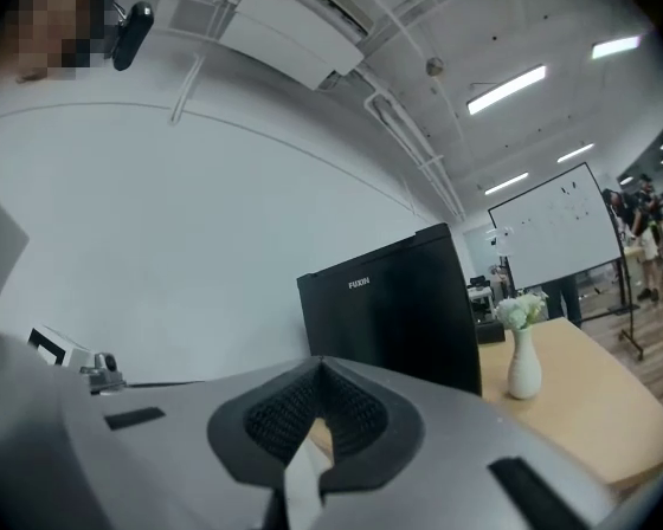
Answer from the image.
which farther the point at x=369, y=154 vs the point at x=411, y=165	point at x=411, y=165
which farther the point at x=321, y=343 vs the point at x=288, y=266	point at x=288, y=266
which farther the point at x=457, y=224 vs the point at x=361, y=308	point at x=457, y=224
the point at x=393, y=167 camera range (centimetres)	258
